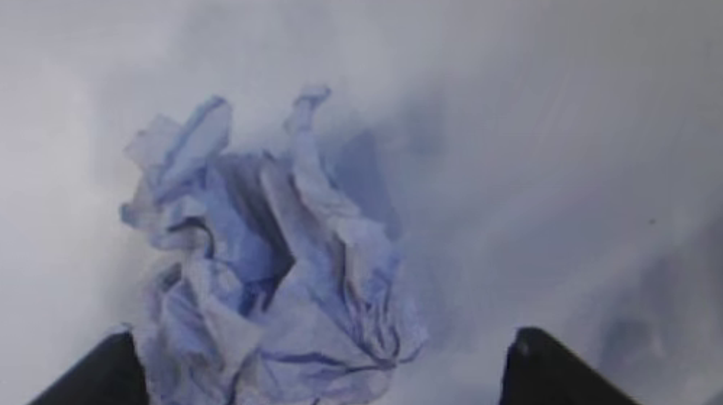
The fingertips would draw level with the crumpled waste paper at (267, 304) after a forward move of 0.6 cm.
